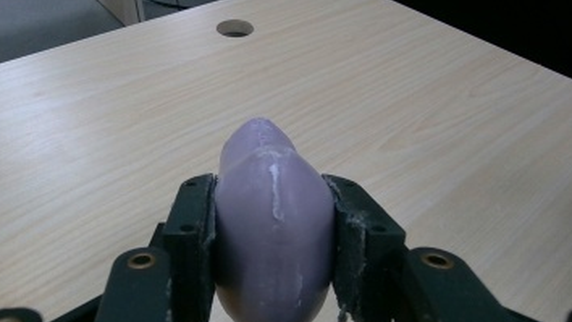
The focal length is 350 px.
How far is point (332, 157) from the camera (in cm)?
31.8
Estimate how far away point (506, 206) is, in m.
0.29
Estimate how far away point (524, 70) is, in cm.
43.5
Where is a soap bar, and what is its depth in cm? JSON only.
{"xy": [273, 253], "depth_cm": 7.6}
